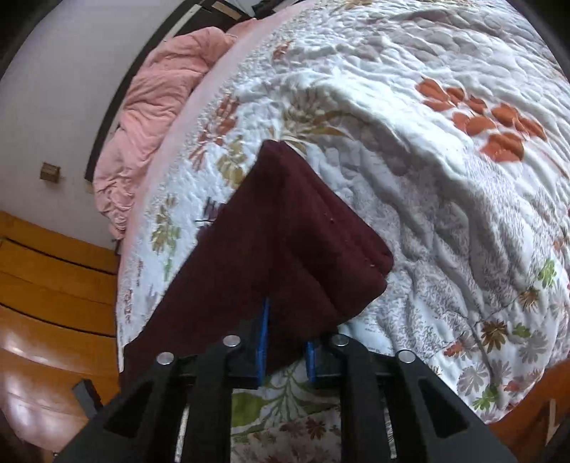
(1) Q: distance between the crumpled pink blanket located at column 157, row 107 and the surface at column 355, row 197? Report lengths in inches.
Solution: 53 inches.
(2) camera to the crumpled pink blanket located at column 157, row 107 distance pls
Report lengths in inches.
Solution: 36 inches.
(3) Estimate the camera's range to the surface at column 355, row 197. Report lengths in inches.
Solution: 5 inches.
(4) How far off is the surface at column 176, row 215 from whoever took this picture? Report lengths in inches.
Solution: 14 inches.
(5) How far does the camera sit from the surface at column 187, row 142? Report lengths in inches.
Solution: 18 inches.
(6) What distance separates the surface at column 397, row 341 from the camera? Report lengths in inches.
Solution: 3 inches.
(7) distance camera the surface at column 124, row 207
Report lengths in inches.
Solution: 44 inches.
